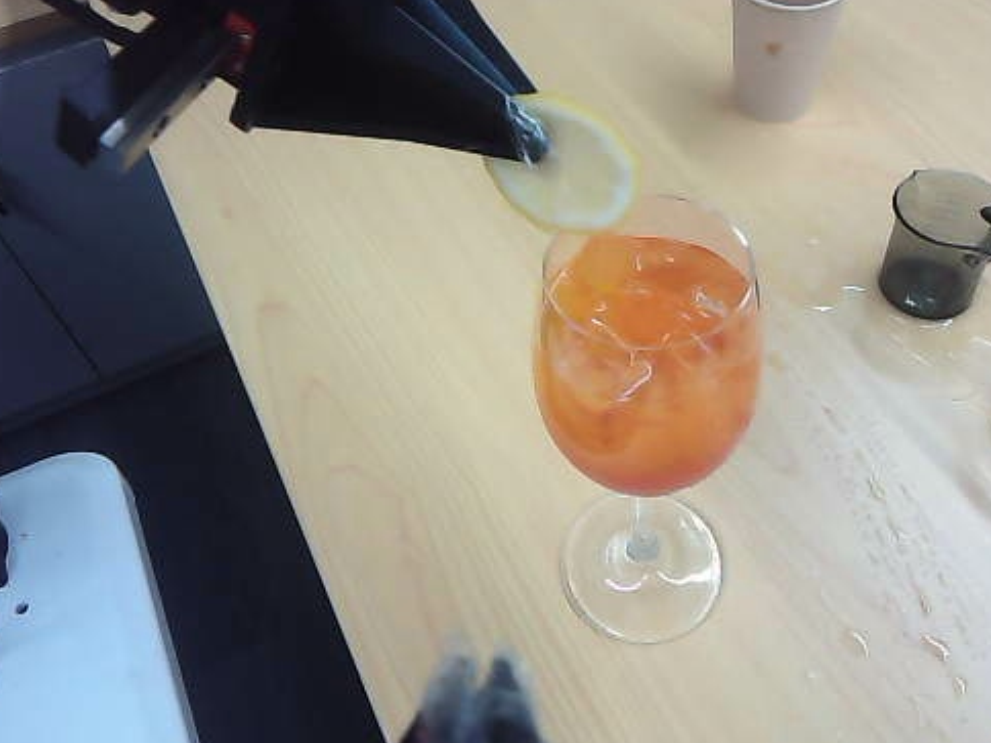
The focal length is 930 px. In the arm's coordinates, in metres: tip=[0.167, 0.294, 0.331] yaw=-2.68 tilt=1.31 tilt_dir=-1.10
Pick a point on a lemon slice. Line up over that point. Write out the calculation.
Lemon slice: at (580, 189)
Where the gripper would land: below the picture
Gap right in the picture ~ 0.005 m
Gap up in the picture ~ 0.173 m
Picture right, in the arm's axes = (cos(yaw), sin(yaw)) = (cos(-2.68), sin(-2.68)) = (-0.895, -0.445)
Picture up, in the arm's axes = (-sin(yaw), cos(yaw)) = (0.445, -0.895)
Move = gap right * picture right + gap up * picture up = 0.005 * (-0.895, -0.445) + 0.173 * (0.445, -0.895) = (0.073, -0.157) m
Target = tip + move = (0.167, 0.294) + (0.073, -0.157) = (0.240, 0.137) m
Length of the move = sqrt(0.073**2 + (-0.157)**2) = 0.173 m
Lined up to begin with (within 0.02 m)? 0.173 >= 0.02, so no
